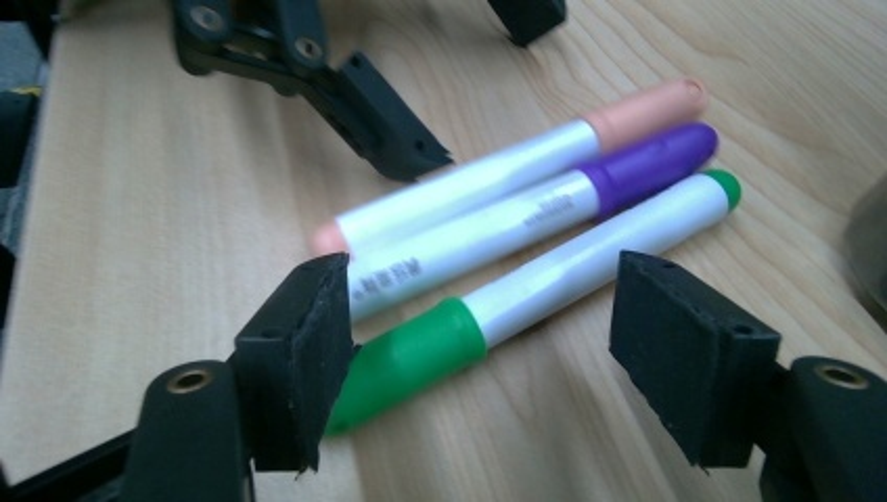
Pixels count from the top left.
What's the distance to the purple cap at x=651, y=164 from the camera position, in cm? 13.0
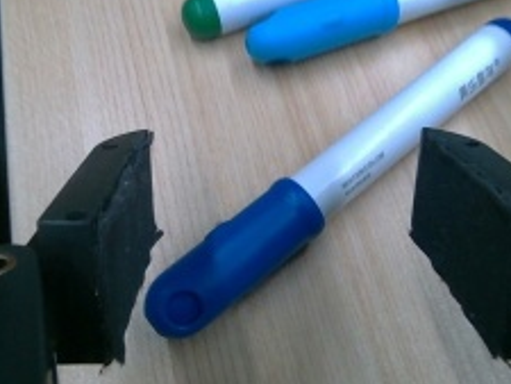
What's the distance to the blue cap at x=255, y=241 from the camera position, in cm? 11.6
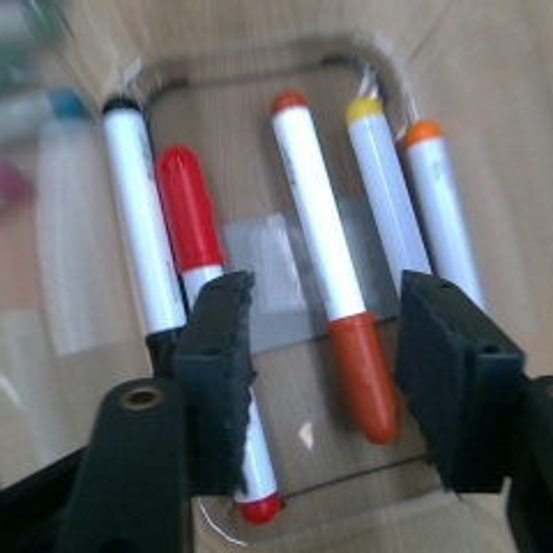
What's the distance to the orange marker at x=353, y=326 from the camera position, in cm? 18.5
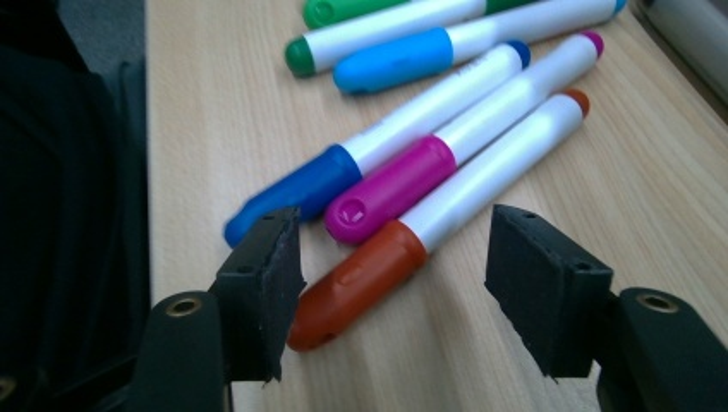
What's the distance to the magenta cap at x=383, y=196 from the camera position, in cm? 11.8
